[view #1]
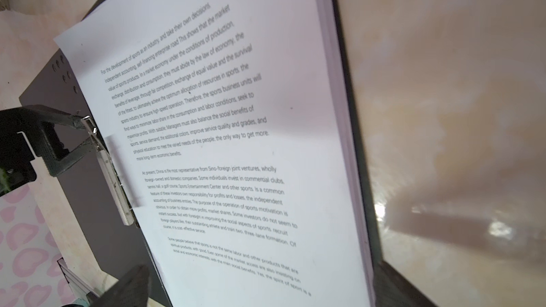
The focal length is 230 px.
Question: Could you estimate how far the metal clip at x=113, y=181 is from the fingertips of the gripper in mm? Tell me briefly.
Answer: 211 mm in a straight line.

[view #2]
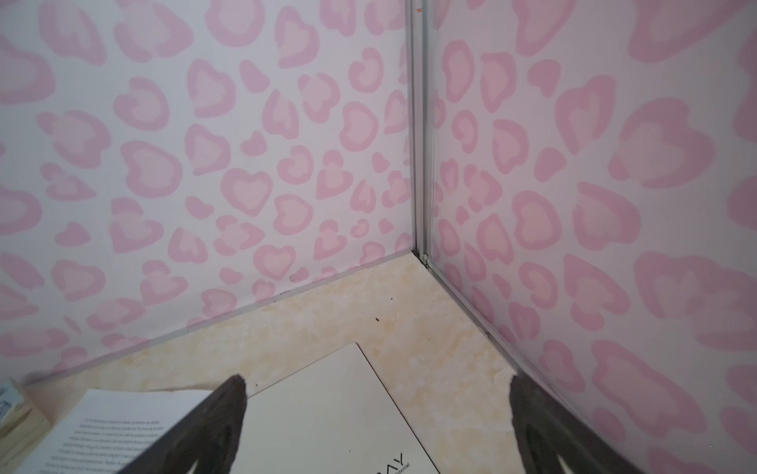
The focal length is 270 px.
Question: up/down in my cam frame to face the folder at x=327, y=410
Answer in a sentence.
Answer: Move the hand down.

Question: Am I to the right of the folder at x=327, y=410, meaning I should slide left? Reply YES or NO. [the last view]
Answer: YES

